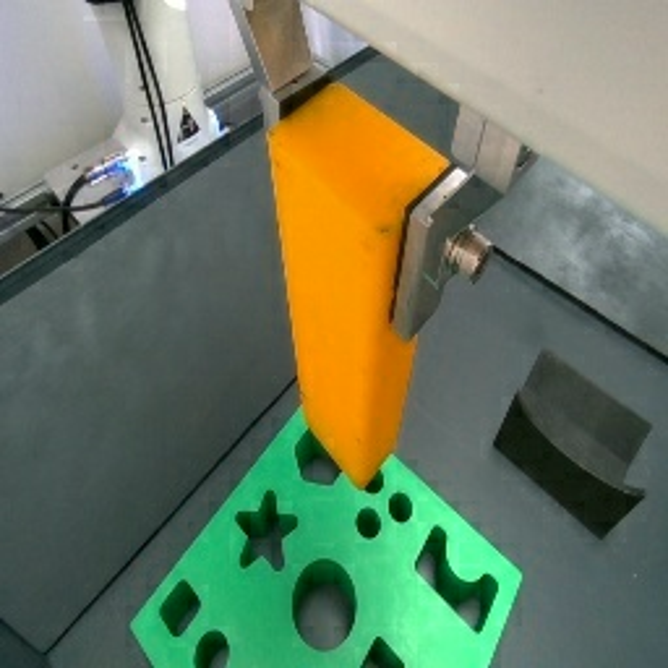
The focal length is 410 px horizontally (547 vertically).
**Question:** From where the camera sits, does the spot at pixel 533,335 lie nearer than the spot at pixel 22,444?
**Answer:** nope

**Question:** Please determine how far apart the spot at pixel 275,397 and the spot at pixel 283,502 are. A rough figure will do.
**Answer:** 126 mm

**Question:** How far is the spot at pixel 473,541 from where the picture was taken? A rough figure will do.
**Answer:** 355 mm

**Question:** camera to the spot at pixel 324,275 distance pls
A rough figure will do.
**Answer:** 140 mm

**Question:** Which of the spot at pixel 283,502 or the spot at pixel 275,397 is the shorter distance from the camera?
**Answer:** the spot at pixel 283,502

